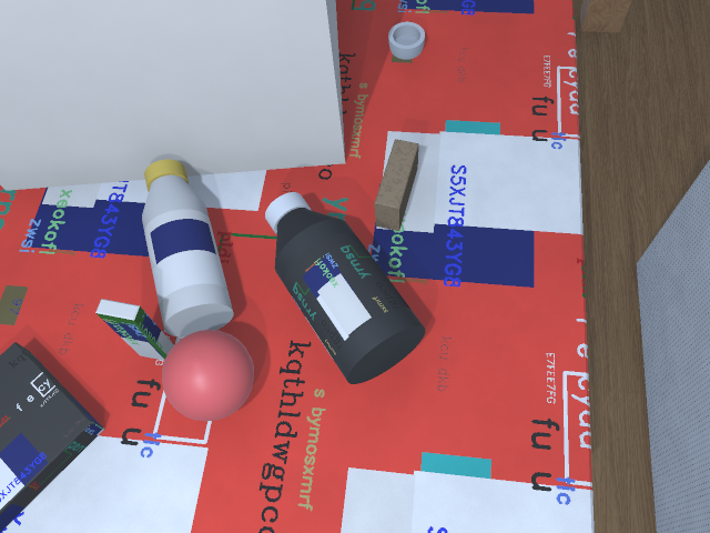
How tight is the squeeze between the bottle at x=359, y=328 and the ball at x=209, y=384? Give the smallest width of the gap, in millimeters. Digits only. 43
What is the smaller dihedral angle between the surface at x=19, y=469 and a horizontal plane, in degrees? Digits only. 0
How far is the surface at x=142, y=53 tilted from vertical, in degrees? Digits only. 0
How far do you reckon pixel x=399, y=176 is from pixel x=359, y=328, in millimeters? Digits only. 129
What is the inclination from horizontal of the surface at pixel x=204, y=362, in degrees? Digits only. 10
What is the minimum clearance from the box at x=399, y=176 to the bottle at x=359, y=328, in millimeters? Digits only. 25
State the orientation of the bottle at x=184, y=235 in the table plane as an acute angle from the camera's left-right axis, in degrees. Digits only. 72
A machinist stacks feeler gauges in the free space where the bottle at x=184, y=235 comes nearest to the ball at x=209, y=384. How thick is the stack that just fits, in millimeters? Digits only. 12
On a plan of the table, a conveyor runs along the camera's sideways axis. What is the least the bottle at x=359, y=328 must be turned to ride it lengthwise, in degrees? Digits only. 58
